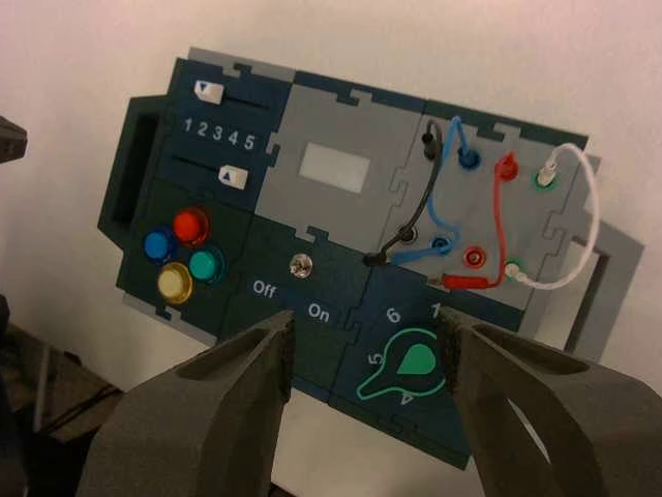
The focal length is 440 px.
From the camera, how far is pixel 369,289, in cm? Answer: Maybe 30.1 centimetres.
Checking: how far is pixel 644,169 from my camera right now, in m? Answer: Approximately 0.314 metres.
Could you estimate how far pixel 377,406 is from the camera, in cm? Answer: Roughly 29.7 centimetres from the viewpoint.
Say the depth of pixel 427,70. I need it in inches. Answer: 14.7 inches.
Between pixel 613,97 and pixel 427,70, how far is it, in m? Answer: They're about 0.144 metres apart.
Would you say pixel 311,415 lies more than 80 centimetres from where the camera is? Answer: No.
